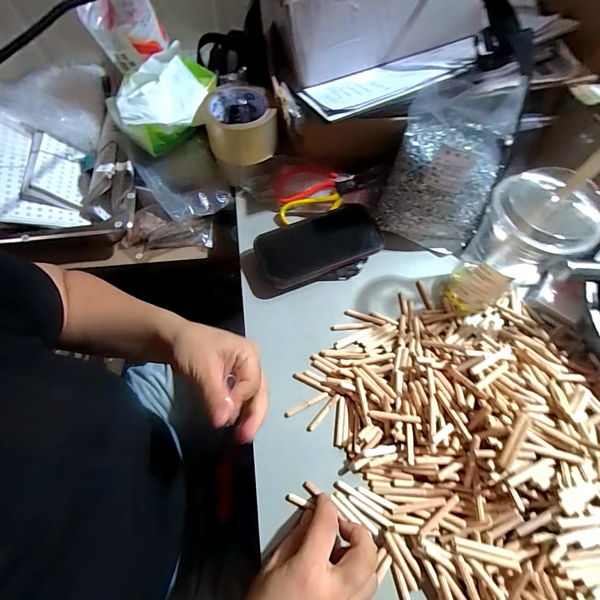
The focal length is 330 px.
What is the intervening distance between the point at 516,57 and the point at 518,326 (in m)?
0.302

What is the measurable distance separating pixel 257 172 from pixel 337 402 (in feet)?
1.126

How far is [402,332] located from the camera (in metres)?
0.401

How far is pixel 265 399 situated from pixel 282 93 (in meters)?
0.369

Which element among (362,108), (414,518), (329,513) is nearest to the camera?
(329,513)

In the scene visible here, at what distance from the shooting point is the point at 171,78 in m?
0.439

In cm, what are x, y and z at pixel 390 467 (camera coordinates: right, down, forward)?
(9.0, 16.5, 32.9)

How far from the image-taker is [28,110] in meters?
0.483

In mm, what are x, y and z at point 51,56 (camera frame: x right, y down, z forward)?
(-410, -401, 548)

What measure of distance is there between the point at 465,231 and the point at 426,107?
6.52 inches

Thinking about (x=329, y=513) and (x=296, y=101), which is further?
(x=296, y=101)

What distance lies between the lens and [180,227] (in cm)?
52.8

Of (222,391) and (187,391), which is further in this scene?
(187,391)

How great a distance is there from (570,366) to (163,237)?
560 mm

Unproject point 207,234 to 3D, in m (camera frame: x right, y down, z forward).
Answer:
(-0.151, -0.107, 0.541)

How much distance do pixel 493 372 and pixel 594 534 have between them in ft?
0.469

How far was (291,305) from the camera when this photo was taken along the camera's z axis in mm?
424

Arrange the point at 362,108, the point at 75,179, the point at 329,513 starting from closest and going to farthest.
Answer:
1. the point at 329,513
2. the point at 362,108
3. the point at 75,179

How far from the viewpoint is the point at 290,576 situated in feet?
0.821

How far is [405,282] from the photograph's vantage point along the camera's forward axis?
1.458 ft

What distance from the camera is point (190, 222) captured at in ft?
1.756

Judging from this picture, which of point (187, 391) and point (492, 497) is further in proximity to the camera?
point (187, 391)

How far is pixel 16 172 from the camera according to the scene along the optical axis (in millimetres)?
468
